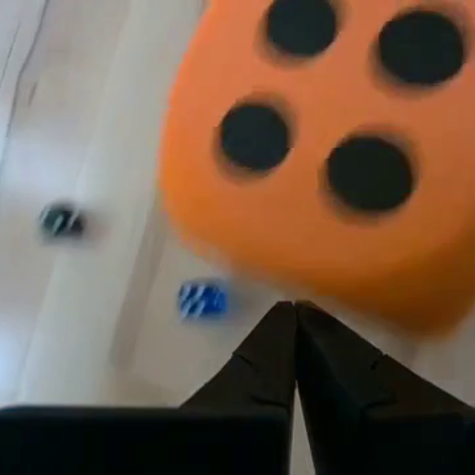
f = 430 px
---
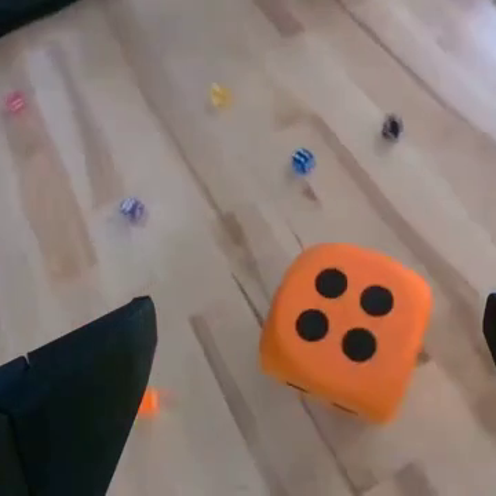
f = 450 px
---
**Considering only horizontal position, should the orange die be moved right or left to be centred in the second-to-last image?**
left

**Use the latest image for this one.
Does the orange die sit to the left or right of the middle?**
right

